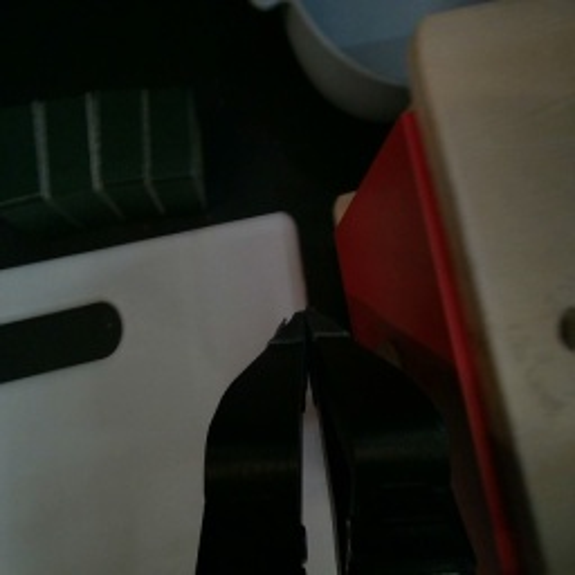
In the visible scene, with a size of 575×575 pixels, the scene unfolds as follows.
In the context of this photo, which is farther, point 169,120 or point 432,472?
point 169,120

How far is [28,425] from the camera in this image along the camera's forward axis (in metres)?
0.167

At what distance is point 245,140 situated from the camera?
198 mm

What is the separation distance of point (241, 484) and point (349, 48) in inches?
7.97

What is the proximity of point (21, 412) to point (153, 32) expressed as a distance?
0.166 m

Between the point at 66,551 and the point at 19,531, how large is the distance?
0.022 metres

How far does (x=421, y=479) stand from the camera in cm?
7.1

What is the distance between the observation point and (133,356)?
0.176 metres

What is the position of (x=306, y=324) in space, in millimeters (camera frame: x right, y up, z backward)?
(7, -10, -128)

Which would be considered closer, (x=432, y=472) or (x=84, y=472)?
(x=432, y=472)

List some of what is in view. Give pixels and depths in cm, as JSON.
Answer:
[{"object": "blue-grey bowl", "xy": [360, 50], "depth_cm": 21.2}]

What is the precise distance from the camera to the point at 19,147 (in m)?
0.154

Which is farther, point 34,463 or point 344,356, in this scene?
point 34,463

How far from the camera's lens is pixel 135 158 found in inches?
6.26

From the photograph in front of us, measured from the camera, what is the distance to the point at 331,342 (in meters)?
0.110

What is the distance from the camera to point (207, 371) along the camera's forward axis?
179 millimetres

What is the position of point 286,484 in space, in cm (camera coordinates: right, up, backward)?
(0.0, -3.0, -7.0)
